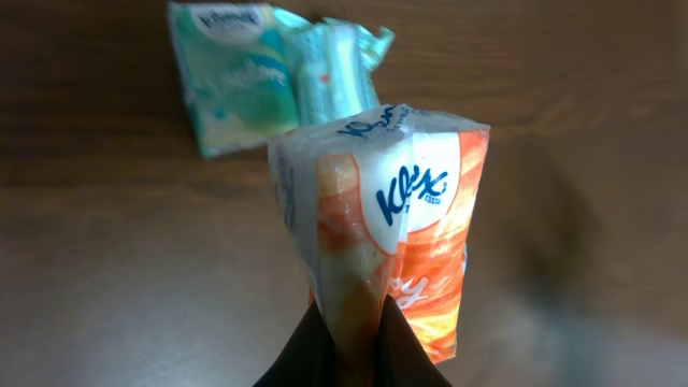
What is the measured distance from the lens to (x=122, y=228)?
0.18m

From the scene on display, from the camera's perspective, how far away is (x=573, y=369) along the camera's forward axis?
15.11 inches

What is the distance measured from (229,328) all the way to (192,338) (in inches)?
0.77

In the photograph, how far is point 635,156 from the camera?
504mm

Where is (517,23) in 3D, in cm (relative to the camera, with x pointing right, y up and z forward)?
(18.3, 18.3, 37.0)

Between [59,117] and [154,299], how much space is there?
0.329ft

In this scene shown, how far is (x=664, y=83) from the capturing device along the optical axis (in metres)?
0.58

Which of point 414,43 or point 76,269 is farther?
point 414,43

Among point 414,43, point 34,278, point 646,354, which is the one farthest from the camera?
point 646,354

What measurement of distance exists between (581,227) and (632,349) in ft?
0.66

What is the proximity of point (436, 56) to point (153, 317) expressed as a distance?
285 millimetres

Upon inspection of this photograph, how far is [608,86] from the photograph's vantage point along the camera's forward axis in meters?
0.47

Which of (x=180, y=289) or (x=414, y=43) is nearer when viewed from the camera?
(x=180, y=289)

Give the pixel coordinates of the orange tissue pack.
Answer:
(398, 225)

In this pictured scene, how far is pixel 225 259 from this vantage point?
0.20 metres

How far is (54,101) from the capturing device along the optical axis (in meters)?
0.17

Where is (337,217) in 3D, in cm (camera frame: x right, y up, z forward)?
(-0.2, -0.5, 7.2)

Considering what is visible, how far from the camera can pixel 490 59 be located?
34.2cm
